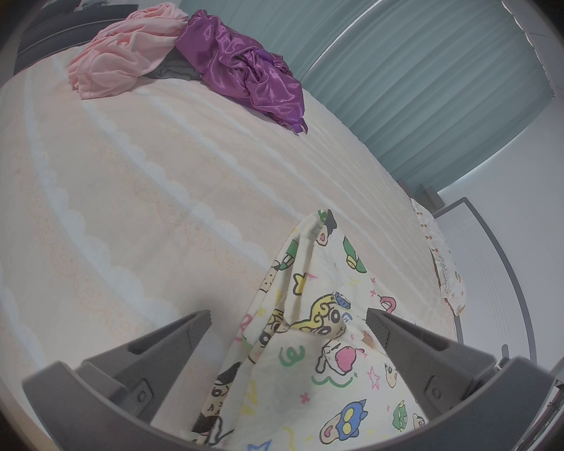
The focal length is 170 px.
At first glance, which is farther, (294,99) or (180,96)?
(294,99)

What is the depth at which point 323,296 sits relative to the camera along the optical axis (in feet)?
0.343

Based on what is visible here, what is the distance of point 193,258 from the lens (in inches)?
4.18

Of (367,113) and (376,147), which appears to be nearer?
(367,113)

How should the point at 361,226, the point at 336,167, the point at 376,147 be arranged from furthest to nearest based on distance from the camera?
the point at 376,147 > the point at 336,167 > the point at 361,226

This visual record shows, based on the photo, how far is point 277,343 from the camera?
91 mm

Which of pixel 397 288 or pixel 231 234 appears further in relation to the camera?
pixel 397 288

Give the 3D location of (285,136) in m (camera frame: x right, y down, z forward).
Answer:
(0.006, -0.169, 0.296)

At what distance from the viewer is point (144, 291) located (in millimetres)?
78

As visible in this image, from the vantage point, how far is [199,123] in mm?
180

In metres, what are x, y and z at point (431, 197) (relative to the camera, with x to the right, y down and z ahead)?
(1.412, -0.278, 1.221)

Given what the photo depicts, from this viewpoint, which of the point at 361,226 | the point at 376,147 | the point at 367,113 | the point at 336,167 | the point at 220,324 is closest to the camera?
the point at 220,324

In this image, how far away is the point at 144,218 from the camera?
9.8cm

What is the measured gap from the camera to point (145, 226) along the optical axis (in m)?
0.096

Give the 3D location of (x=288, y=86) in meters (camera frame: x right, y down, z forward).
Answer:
(0.012, -0.284, 0.278)

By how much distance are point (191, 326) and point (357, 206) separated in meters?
0.335

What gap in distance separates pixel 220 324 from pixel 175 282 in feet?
0.130

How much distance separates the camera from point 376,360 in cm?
12.2

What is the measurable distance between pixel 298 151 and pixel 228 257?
24.4 centimetres

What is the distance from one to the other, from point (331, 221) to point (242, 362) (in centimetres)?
14.4

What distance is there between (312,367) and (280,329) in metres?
0.036

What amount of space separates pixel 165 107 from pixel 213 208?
165 millimetres

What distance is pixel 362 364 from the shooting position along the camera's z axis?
0.109 meters
